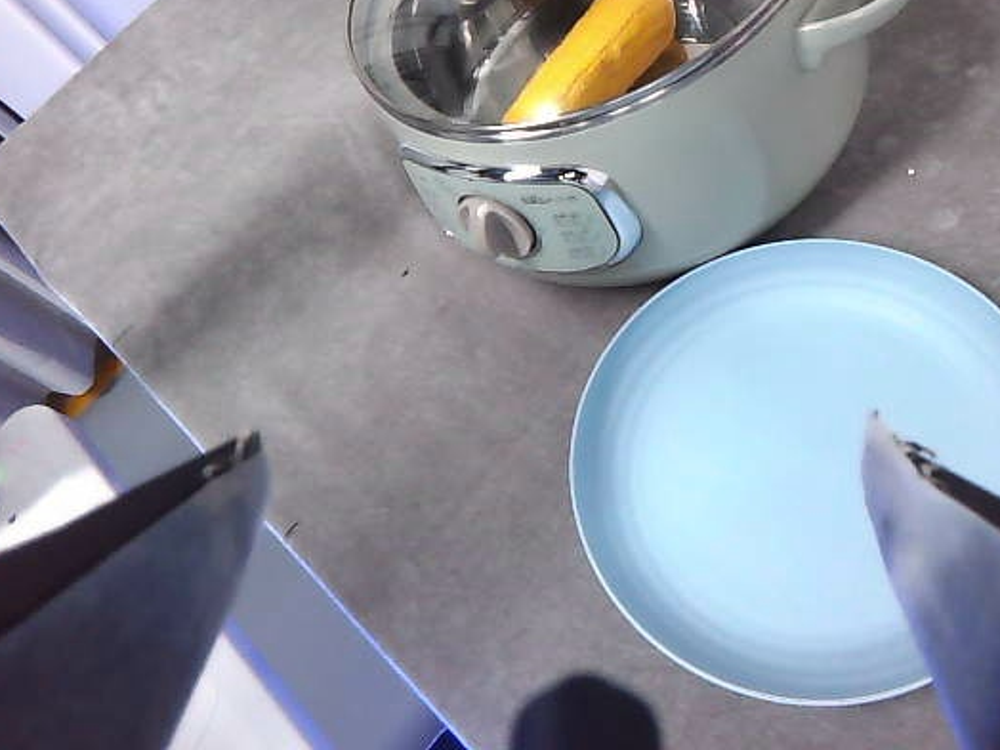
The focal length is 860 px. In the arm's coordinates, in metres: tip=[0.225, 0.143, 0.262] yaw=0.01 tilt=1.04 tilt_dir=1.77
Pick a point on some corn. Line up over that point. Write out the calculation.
Corn: at (594, 48)
Going straight down, the gripper lands at: (761, 741)
Gap right in the picture ≈ -0.035 m
Gap up in the picture ≈ 0.299 m
Picture right, in the arm's axes = (cos(yaw), sin(yaw)) = (cos(0.01), sin(0.01)) = (1.000, 0.010)
Picture up, in the arm's axes = (-sin(yaw), cos(yaw)) = (-0.010, 1.000)
Move = gap right × picture right + gap up × picture up = -0.035 × (1.000, 0.010) + 0.299 × (-0.010, 1.000) = (-0.038, 0.299) m
Target = tip + move = (0.225, 0.143) + (-0.038, 0.299) = (0.187, 0.442) m
Length of the move = √((-0.038)² + 0.299²) = 0.301 m
Lined up before moving (within 0.02 m)? 0.301 ≥ 0.02, so no
